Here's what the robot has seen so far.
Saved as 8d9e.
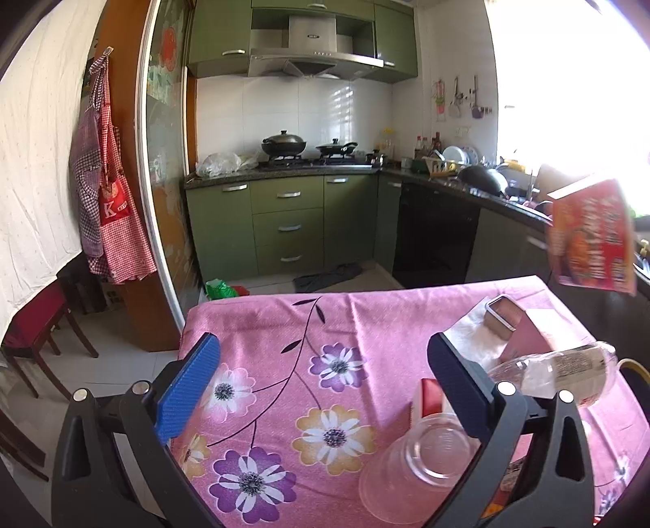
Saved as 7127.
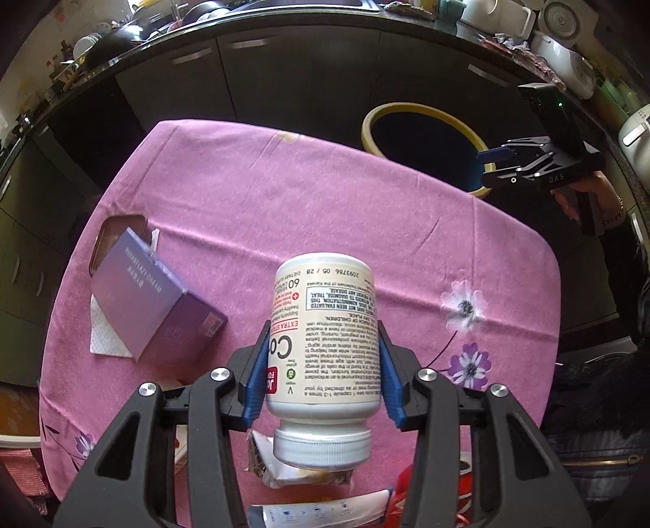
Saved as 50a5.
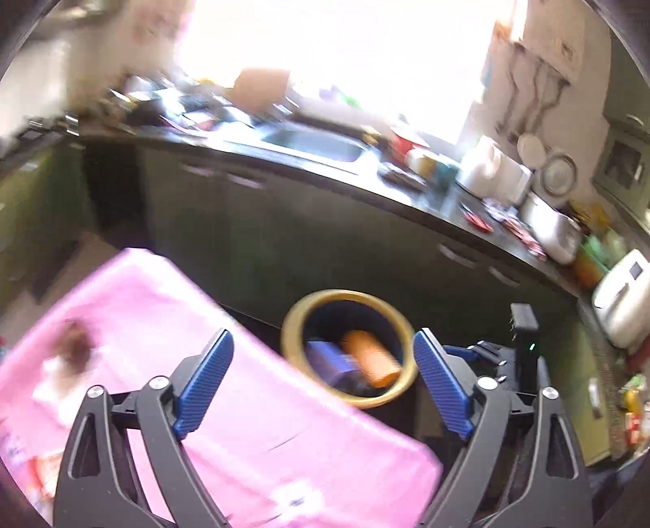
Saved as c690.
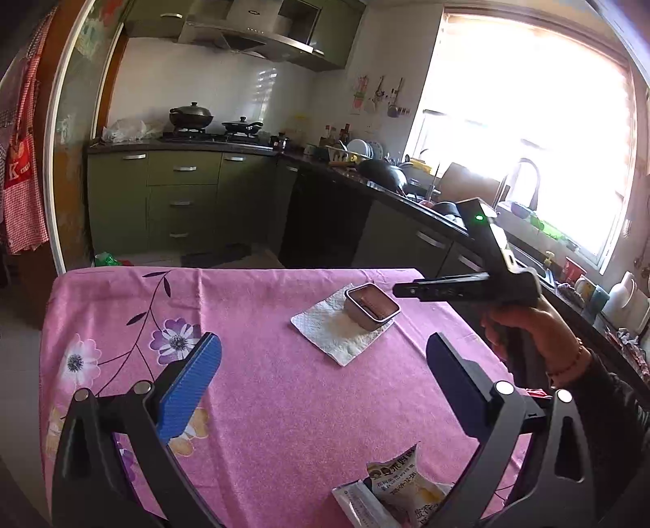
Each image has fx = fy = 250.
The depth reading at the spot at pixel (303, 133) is 80.2 inches.
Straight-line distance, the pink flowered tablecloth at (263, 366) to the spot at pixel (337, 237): 40.9 inches.
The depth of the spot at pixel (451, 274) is 31.4 inches.
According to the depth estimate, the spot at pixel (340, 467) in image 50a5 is 8.2 inches from the camera.
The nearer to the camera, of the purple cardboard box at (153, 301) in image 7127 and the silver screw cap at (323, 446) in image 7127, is the silver screw cap.
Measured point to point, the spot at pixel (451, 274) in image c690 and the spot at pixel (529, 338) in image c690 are 26.4 inches apart.
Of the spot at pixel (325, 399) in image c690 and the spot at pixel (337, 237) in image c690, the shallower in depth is the spot at pixel (325, 399) in image c690.
